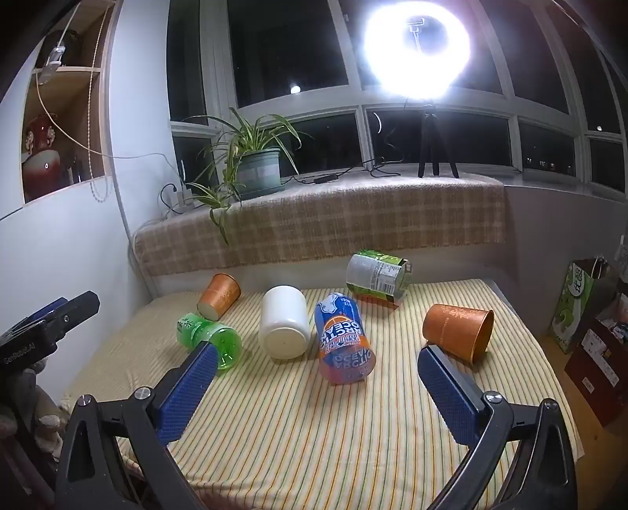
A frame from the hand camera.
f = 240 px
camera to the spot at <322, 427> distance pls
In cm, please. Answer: About 22.2 centimeters.
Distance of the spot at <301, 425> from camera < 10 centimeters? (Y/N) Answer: N.
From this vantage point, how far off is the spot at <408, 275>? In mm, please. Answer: About 418 millimeters.
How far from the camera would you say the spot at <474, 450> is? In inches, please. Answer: About 1.6 inches.
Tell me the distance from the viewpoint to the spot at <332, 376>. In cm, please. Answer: About 26.6 centimeters.
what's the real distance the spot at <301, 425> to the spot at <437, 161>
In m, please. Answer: About 0.586 meters.
